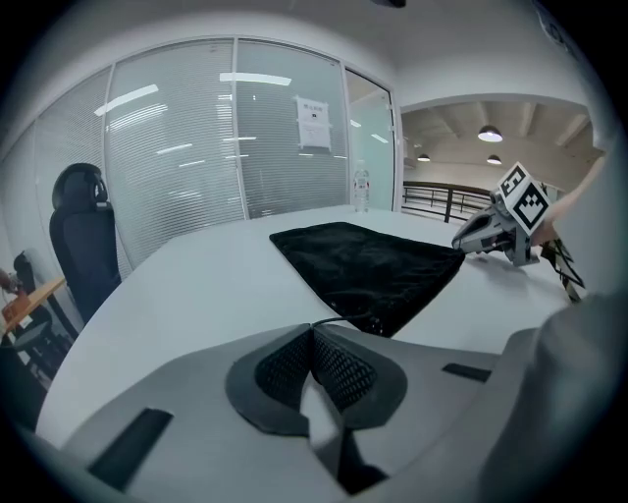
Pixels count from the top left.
Find the bag. Give the pixel, then the depth in inches.
(368, 264), 8.1 inches
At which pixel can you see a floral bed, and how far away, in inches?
I can't find the floral bed in this picture.
